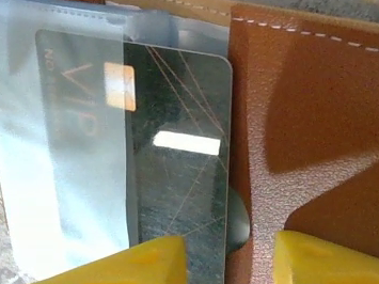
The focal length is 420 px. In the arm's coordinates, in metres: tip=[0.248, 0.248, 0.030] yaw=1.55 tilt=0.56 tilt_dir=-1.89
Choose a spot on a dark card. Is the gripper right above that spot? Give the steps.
Dark card: at (183, 128)
Spot straight below the gripper: (241, 241)
Offset right in the picture ≈ -0.013 m
Offset up in the picture ≈ 0.027 m
Picture right, in the arm's axes = (cos(yaw), sin(yaw)) = (cos(1.55), sin(1.55)) = (0.021, 1.000)
Picture up, in the arm's axes = (-sin(yaw), cos(yaw)) = (-1.000, 0.021)
Move = offset right × picture right + offset up × picture up = -0.013 × (0.021, 1.000) + 0.027 × (-1.000, 0.021) = (-0.027, -0.012) m
Target = tip + move = (0.248, 0.248) + (-0.027, -0.012) = (0.221, 0.236) m
Length of the move = √((-0.027)² + (-0.012)²) = 0.030 m
Lined up (within 0.02 m)? 0.030 ≥ 0.02, so no
